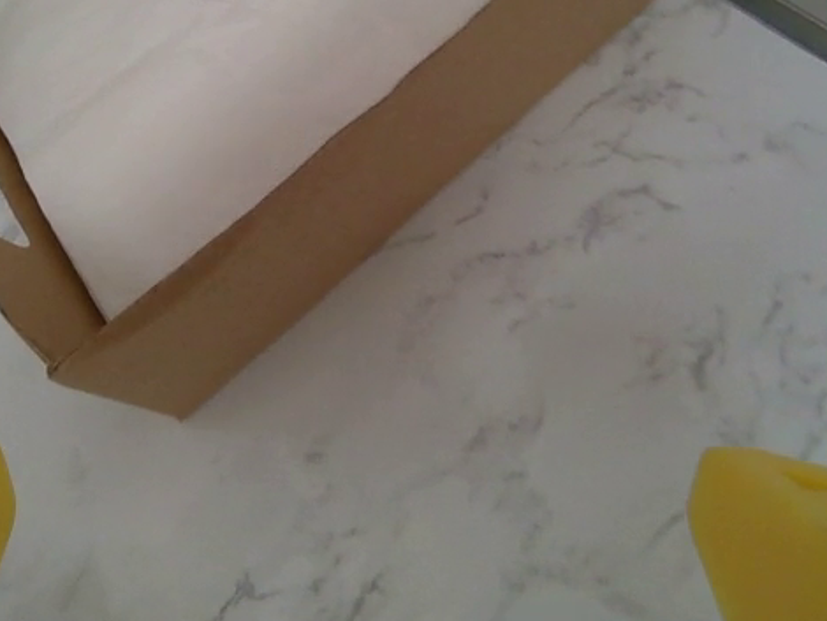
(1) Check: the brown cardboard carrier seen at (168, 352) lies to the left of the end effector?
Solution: yes
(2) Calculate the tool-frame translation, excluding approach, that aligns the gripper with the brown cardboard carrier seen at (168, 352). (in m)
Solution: left: 0.045 metres, then down: 0.029 metres
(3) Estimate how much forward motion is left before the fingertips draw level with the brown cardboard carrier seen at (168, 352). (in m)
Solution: ~0.068 metres
